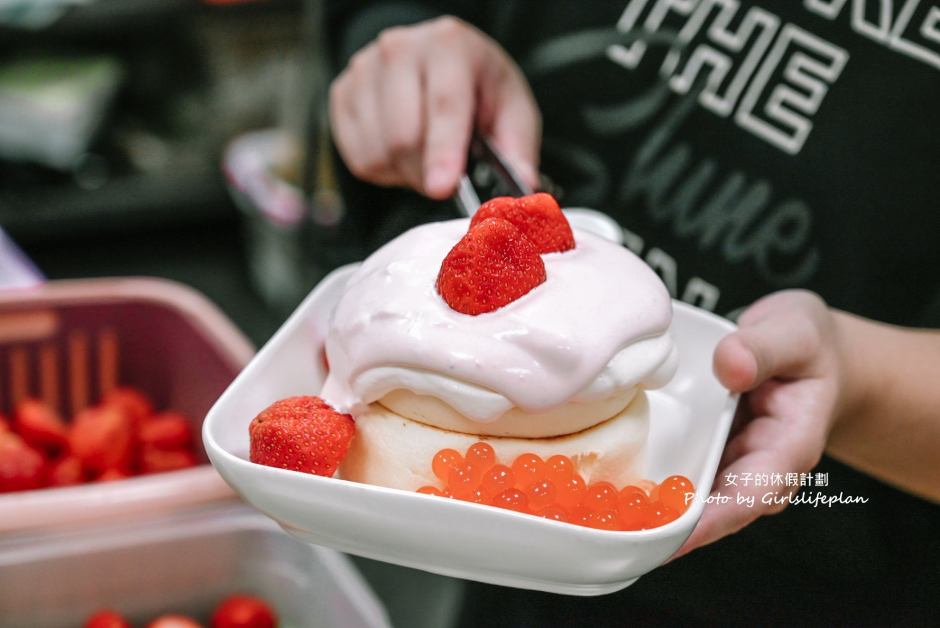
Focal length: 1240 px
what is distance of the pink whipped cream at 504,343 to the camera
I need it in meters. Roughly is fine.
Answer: 0.39 meters.
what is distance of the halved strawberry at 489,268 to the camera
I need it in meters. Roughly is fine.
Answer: 0.39 meters.
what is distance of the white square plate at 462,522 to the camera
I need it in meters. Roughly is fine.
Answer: 0.36 meters.
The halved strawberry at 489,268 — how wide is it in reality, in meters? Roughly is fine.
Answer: 0.03 meters.
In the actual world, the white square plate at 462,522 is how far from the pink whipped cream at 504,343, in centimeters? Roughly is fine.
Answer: 6 centimeters.
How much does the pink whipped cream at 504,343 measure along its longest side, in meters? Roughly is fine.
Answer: 0.11 meters.
